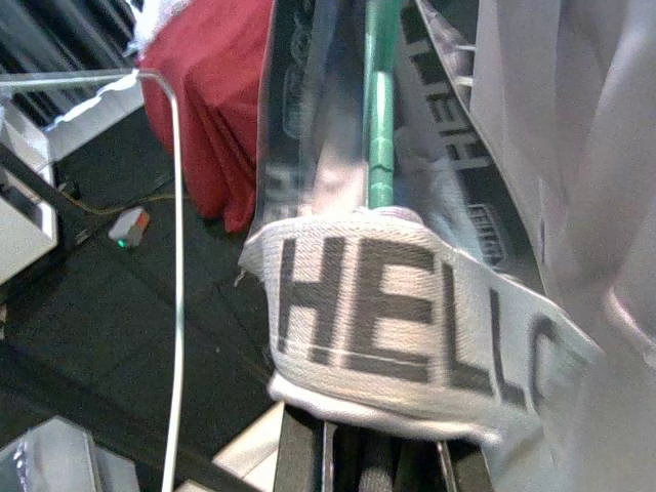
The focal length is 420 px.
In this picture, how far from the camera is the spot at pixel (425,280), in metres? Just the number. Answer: 0.065
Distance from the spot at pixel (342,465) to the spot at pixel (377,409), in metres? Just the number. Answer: 0.014
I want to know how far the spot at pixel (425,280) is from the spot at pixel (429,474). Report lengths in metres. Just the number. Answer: 0.033
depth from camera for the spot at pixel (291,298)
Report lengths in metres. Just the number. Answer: 0.069
